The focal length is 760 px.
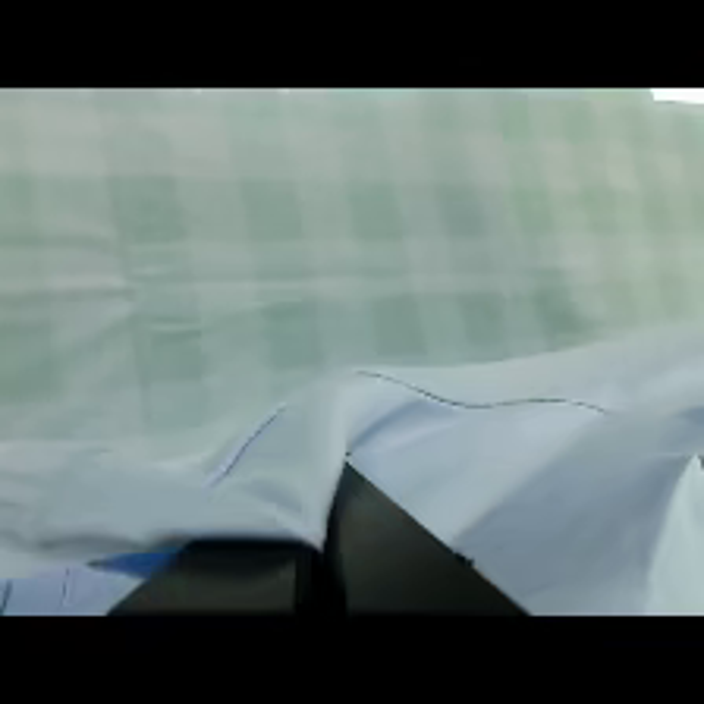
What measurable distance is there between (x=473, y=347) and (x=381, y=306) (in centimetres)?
7.7

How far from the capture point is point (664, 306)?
64.0 cm

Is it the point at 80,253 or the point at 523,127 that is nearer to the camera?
the point at 80,253

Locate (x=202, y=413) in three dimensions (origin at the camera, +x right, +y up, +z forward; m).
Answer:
(-0.067, -0.026, 0.403)

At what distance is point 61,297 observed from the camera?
1.238ft

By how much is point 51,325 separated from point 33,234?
0.154 feet

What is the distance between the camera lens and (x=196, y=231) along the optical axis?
1.389ft

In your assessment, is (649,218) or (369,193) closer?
(369,193)

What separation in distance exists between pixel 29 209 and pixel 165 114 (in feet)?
0.322

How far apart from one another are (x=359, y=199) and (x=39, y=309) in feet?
0.708

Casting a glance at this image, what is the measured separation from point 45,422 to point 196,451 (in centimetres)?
7.8

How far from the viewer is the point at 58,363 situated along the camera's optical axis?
1.212ft

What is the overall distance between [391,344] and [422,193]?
11.4 cm

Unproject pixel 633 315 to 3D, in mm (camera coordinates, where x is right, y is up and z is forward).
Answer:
(249, 39, 615)

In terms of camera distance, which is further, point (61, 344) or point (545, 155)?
point (545, 155)

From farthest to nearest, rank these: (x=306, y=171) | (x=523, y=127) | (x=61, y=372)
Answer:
(x=523, y=127)
(x=306, y=171)
(x=61, y=372)

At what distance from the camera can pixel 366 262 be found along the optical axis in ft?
1.583

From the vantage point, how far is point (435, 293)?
509 mm

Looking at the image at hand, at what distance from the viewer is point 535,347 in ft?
1.803

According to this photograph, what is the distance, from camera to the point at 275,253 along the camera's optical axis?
44.8cm

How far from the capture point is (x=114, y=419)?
0.377m

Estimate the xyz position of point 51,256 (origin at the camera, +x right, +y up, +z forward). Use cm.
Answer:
(-13.9, 5.4, 37.9)

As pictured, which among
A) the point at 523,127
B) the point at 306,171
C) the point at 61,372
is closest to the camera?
the point at 61,372
